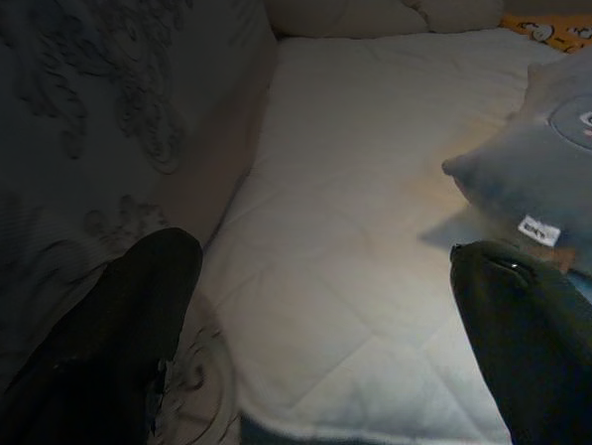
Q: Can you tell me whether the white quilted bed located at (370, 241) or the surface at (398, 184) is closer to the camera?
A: The white quilted bed located at (370, 241).
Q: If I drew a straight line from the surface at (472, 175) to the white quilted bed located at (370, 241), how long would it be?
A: 117 mm.
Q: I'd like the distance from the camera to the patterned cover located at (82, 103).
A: 267 mm.
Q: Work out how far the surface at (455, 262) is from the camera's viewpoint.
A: 99 mm.
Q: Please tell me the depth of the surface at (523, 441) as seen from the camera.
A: 71 mm.
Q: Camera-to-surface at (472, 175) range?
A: 331 mm.
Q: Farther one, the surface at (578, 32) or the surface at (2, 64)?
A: The surface at (578, 32).
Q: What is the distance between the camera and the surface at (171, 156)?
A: 385 mm.
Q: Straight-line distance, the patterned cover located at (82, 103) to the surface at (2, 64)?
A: 58 mm.
